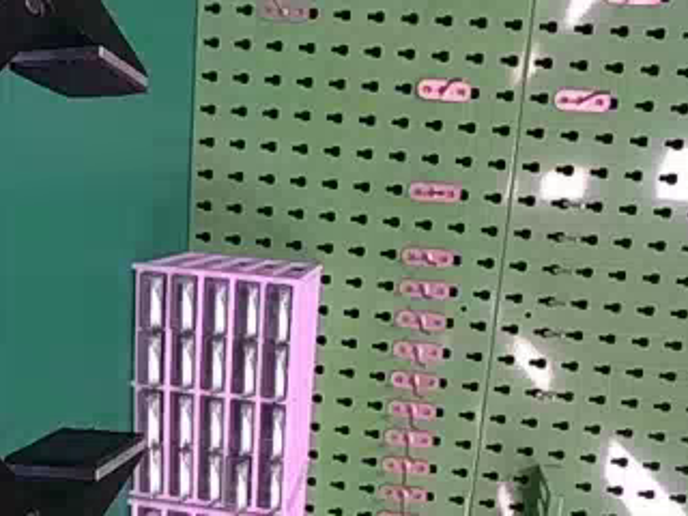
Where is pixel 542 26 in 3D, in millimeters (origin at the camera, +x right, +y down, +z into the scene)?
(297, -344, 675)

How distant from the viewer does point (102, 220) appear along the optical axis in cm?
54.4

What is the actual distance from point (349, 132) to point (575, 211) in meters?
0.359

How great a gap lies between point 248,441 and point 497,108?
0.583 metres

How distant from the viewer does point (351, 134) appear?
2.312 ft

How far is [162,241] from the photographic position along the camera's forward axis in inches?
26.84

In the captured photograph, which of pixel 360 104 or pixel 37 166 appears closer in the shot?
pixel 37 166

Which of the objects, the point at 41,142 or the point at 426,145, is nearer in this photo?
the point at 41,142

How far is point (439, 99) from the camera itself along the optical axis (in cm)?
67.9

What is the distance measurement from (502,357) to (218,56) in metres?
0.653

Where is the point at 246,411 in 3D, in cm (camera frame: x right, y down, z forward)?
(-12.7, 20.2, 61.3)

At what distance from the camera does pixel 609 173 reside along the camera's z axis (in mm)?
661

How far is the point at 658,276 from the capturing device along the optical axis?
0.676m

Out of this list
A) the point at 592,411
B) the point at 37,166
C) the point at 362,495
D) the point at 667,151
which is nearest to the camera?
the point at 37,166

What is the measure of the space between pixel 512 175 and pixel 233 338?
46.1cm

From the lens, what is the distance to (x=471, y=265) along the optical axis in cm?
70.5

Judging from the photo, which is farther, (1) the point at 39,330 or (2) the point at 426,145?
(2) the point at 426,145

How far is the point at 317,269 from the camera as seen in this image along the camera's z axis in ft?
2.272

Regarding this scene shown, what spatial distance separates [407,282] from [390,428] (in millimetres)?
244

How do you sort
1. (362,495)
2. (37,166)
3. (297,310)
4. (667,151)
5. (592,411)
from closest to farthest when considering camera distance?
(37,166) < (297,310) < (667,151) < (592,411) < (362,495)

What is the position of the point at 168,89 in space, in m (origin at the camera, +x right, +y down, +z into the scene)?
(-0.242, -0.234, 0.655)

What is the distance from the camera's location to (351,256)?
0.727m

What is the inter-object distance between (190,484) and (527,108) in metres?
0.714
